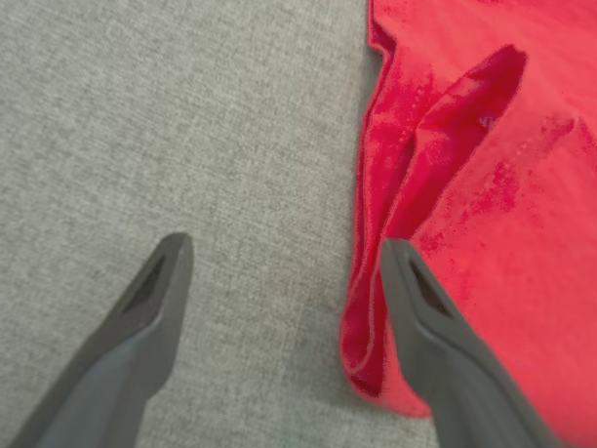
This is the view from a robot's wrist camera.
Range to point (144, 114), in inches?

4.6 inches

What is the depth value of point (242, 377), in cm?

10.8 centimeters

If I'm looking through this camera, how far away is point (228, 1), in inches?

5.6 inches

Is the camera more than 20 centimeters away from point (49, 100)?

no

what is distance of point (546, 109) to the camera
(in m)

0.131 meters

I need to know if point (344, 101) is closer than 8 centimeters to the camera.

no

